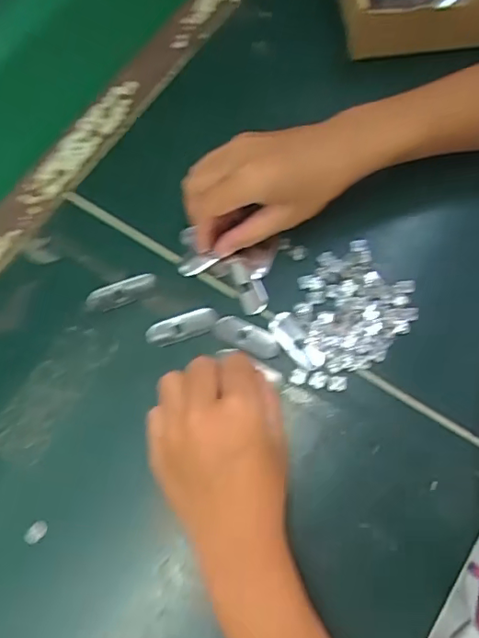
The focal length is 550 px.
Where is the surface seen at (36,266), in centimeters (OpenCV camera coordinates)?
(-16.0, -4.1, 43.9)

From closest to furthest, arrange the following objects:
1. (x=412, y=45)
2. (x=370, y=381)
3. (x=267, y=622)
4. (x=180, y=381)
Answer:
(x=267, y=622) < (x=180, y=381) < (x=370, y=381) < (x=412, y=45)

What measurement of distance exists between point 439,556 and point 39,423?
0.940ft

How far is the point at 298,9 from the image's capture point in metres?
0.55

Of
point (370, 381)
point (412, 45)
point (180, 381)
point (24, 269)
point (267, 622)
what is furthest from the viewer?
point (412, 45)

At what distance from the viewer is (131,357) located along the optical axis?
413 mm

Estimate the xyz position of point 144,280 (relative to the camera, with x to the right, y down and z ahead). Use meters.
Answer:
(-0.072, -0.029, 0.421)

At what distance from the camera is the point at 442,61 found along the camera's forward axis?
0.52 meters

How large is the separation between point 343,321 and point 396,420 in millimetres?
81

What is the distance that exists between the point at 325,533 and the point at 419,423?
0.326ft

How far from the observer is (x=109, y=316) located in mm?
418

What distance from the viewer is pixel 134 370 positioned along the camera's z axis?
1.358 feet

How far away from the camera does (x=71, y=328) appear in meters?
0.42

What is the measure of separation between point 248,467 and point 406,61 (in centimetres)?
40.8

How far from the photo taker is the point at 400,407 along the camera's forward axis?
0.38 meters

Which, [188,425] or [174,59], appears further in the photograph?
[174,59]

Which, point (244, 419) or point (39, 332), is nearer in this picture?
point (244, 419)

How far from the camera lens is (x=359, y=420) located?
1.250 ft

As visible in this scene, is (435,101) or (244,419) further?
(435,101)

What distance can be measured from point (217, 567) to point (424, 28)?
1.513 feet

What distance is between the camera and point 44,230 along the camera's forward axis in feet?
1.48

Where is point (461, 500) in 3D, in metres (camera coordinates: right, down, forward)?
(0.148, 0.121, 0.361)

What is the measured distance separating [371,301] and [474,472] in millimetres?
139
